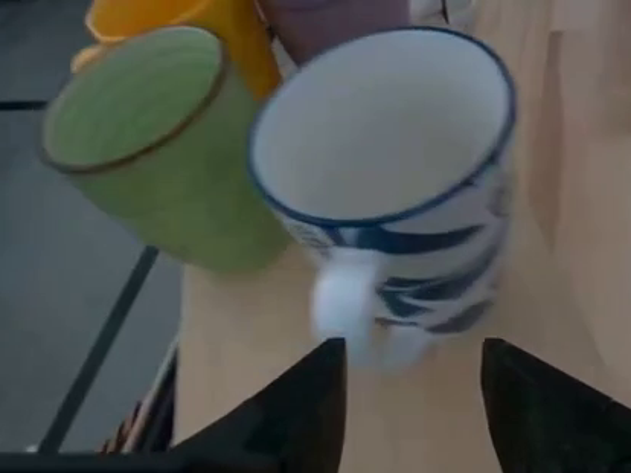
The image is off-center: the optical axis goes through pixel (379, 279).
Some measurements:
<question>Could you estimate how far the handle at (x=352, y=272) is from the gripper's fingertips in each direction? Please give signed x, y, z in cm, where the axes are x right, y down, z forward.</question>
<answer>[-1.7, -2.1, 2.5]</answer>
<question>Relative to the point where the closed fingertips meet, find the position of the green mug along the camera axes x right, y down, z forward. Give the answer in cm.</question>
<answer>[-11.8, -9.9, 12.5]</answer>
